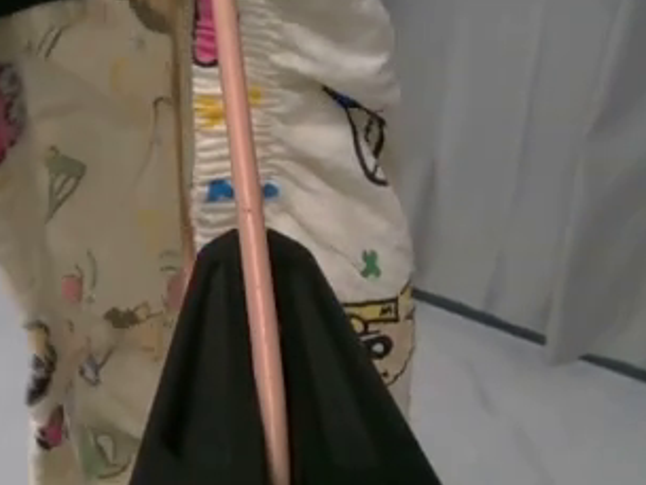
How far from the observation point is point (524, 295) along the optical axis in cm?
151.4

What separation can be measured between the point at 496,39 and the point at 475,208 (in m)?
0.355

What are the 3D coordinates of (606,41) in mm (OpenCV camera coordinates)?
(438, -316, 1191)

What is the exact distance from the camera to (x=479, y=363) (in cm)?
149.5

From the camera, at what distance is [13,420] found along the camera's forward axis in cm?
134.0

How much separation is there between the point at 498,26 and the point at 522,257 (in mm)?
470

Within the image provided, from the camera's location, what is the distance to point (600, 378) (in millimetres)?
1467

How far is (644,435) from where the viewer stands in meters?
1.363

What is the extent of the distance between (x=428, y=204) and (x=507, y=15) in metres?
0.427

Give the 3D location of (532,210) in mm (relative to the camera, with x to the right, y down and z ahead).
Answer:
(395, -59, 1425)

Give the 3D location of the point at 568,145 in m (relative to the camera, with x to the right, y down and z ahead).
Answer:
(0.424, -0.170, 1.319)

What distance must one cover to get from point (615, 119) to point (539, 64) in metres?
0.154

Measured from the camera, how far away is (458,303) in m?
1.595

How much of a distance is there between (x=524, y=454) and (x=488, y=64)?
0.713m

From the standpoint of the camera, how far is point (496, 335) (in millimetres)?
1554

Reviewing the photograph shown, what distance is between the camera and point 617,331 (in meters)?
1.444

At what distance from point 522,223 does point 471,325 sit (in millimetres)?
260

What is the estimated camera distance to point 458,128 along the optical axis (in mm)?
1419
